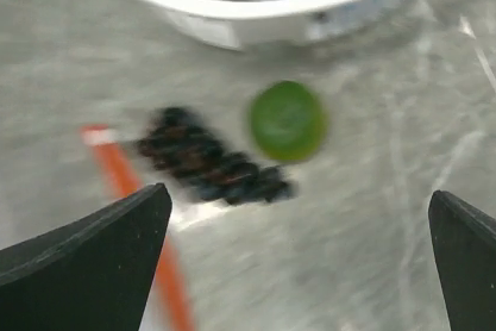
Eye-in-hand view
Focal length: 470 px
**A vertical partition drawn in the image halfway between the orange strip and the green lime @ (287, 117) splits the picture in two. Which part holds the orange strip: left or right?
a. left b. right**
a

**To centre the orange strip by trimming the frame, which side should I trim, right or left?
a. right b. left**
a

